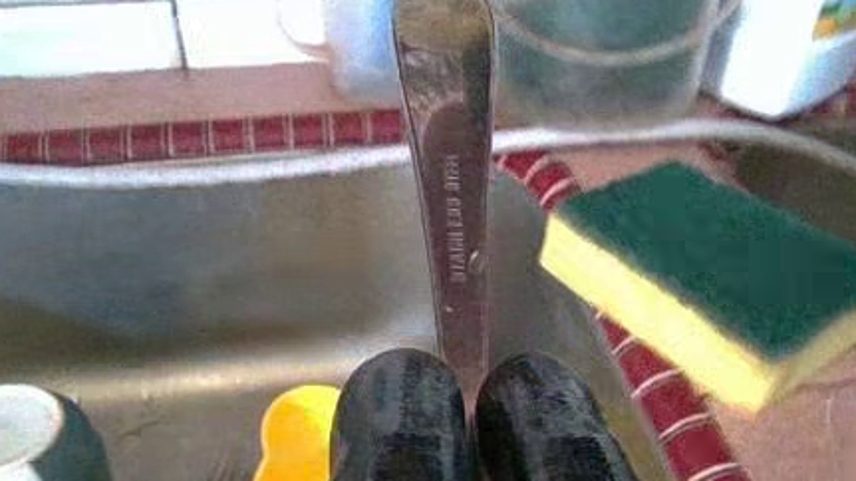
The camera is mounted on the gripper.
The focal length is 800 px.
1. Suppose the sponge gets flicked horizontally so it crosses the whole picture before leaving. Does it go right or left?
Left
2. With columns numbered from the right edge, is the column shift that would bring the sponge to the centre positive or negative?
Positive
